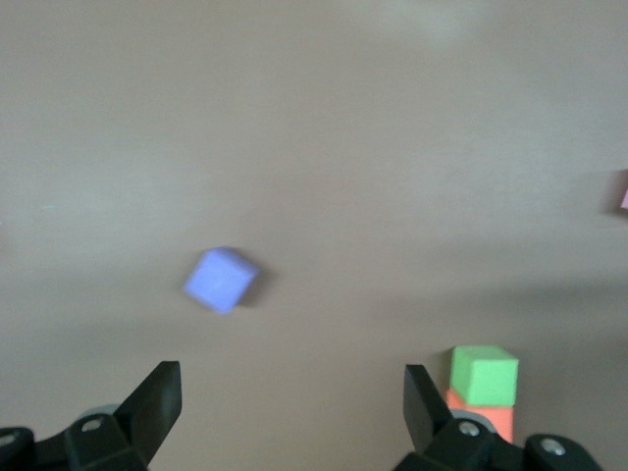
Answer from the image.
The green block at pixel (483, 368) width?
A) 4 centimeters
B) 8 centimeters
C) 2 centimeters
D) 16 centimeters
B
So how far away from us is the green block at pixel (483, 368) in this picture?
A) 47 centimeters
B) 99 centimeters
A
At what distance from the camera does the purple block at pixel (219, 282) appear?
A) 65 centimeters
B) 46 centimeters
B
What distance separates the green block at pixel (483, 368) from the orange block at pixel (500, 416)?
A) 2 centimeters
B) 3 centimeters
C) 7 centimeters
C
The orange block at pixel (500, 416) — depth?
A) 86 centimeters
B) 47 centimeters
B
